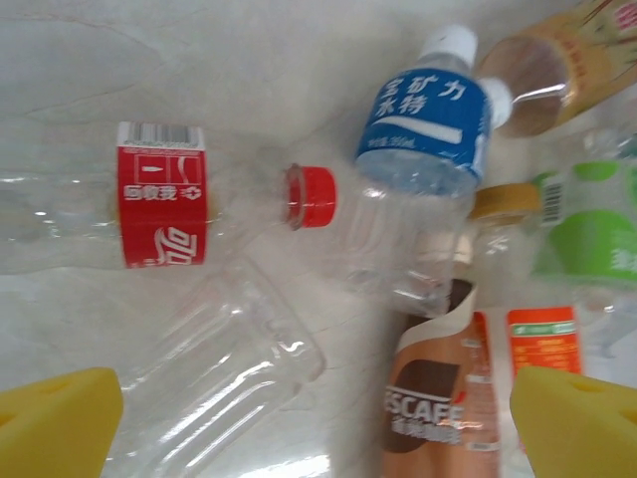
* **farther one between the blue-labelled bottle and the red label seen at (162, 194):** blue-labelled bottle
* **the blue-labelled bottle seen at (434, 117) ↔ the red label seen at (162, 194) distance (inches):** 5
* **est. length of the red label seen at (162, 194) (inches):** 2
